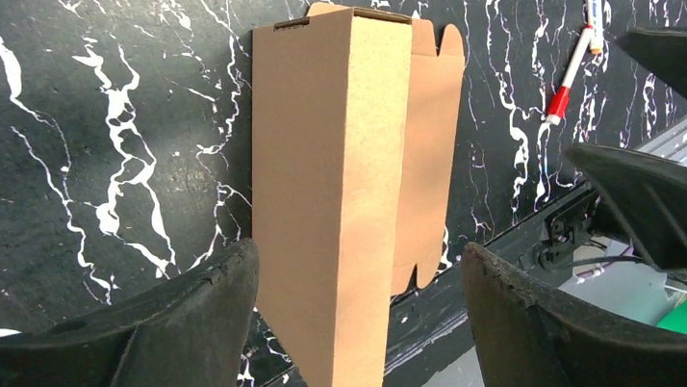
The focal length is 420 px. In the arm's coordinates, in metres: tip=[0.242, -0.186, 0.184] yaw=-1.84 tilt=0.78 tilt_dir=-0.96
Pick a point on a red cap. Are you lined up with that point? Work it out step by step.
Red cap: pixel (559, 103)
Where the gripper would land if lowered vertically: (227, 150)
Error right in the image ≈ 0.350 m
Error up in the image ≈ 0.016 m
Image right, in the arm's axes = (cos(yaw), sin(yaw)) = (cos(-1.84), sin(-1.84)) = (-0.266, -0.964)
Image up, in the arm's axes = (-sin(yaw), cos(yaw)) = (0.964, -0.266)
Move = error right × image right + error up × image up = 0.350 × (-0.266, -0.964) + 0.016 × (0.964, -0.266) = (-0.078, -0.342) m
Target = tip + move = (0.242, -0.186) + (-0.078, -0.342) = (0.164, -0.528) m
Distance to move = √((-0.078)² + (-0.342)²) = 0.351 m
Lined up (within 0.02 m)? 0.351 ≥ 0.02, so no
